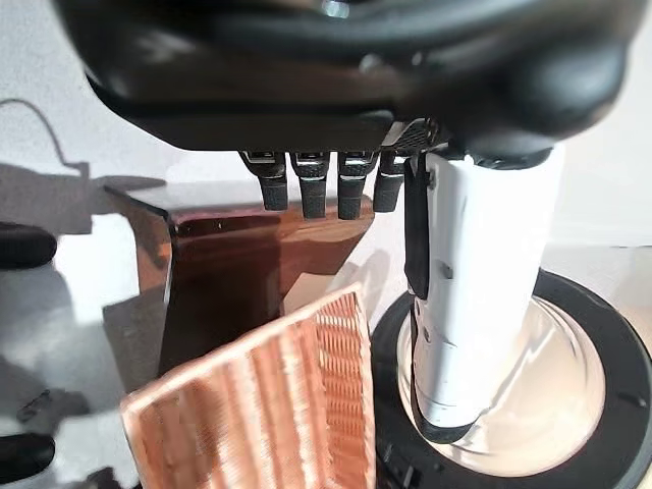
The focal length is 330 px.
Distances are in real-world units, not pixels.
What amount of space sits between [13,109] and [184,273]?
0.458 metres

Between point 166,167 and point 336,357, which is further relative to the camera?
point 166,167

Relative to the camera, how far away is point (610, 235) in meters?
1.558

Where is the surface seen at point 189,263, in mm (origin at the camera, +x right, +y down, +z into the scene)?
(-149, 22, 337)

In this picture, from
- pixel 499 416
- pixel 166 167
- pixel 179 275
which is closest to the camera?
pixel 179 275

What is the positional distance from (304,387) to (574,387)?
0.385 metres

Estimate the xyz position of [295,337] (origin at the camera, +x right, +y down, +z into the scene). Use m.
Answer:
(-0.052, 0.128, 0.436)

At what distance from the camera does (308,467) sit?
0.476m

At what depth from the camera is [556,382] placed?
481 millimetres

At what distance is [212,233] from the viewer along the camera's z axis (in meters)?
0.336

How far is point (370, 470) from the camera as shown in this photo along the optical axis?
1.565 feet

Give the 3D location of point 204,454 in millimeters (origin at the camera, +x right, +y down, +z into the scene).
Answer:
(-143, 233, 359)

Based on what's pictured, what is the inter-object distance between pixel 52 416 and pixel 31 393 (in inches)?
1.99

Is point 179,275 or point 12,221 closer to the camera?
point 179,275

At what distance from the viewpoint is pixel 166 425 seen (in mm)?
327

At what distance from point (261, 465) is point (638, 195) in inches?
72.07

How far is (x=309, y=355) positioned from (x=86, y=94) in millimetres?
589

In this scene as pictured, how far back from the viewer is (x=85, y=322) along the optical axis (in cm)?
56.1

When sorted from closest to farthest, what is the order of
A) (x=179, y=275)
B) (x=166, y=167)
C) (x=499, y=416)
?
(x=179, y=275) < (x=499, y=416) < (x=166, y=167)

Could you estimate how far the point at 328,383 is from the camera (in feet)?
1.558

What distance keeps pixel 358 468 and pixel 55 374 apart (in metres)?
0.501

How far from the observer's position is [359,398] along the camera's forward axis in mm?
466

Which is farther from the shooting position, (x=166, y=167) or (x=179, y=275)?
(x=166, y=167)
